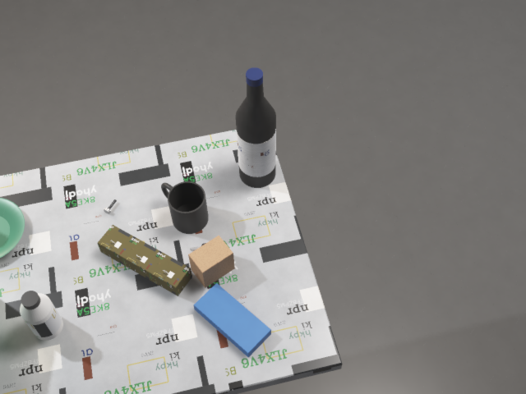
What is the distance between the camera and the box @ (145,259)? No need to be exact. Answer: ~1.4 m.
Is the width of the box @ (145,259) above 0.09 m? Answer: No.
What's the real length of the box @ (145,259), longest dimension? No need to be exact. Answer: ~0.2 m.
When you look at this picture and think about how far things are from the camera, which would you say is nearer, the bottle @ (40,315) or the mug? Answer: The bottle.
dist the mug @ (186,202) to the bottle @ (40,315)? No need to be exact. Answer: ~0.4 m.
